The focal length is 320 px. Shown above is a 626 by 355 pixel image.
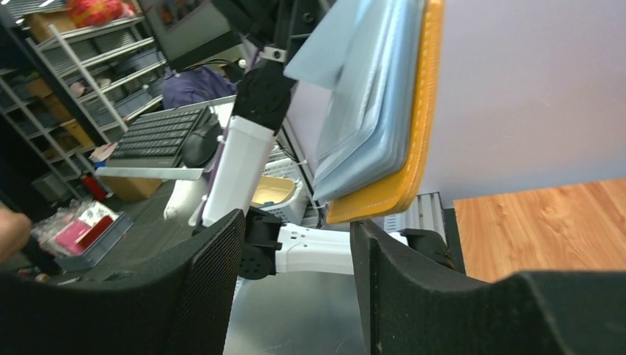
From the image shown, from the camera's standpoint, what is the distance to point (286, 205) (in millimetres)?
796

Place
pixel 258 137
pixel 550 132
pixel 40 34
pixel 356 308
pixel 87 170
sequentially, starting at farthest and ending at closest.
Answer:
pixel 87 170
pixel 40 34
pixel 550 132
pixel 356 308
pixel 258 137

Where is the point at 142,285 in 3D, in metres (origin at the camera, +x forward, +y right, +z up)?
(0.063, -0.033, -0.022)

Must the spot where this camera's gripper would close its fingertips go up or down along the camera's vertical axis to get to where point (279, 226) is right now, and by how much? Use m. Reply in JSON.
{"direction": "down", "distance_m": 0.059}

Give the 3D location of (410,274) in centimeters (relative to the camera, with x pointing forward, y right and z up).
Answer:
(7.4, 2.4, -2.3)

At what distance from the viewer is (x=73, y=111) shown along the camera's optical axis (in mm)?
3747

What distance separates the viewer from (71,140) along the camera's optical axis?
4052 millimetres

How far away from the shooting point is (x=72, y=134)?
399.8cm

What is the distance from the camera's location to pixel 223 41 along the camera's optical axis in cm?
53.3

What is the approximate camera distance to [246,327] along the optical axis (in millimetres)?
651

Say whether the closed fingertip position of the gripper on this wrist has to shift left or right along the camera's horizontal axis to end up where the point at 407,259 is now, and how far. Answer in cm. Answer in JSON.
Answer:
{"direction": "right", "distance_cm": 3.3}

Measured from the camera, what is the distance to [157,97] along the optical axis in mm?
4231

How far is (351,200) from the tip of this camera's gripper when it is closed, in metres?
0.03

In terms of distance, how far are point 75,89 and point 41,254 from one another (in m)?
1.88

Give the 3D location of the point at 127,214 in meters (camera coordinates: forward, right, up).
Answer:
(3.663, -2.122, -0.454)

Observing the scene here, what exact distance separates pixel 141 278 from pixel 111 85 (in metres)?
4.61

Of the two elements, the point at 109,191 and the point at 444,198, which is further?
the point at 109,191

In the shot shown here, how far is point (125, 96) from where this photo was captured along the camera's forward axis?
13.078 ft

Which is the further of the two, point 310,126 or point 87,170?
point 87,170

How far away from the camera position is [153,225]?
322.4cm

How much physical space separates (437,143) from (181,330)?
0.71 meters

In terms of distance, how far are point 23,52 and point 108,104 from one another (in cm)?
94.5

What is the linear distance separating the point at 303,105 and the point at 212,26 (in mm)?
252

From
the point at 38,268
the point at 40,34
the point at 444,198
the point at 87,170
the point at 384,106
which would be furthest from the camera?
the point at 87,170

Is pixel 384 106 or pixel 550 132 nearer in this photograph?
pixel 384 106

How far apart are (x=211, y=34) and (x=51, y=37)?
13.387ft

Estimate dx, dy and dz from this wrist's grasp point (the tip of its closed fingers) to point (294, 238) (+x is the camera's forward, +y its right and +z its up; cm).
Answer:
(32.6, -1.7, -7.4)
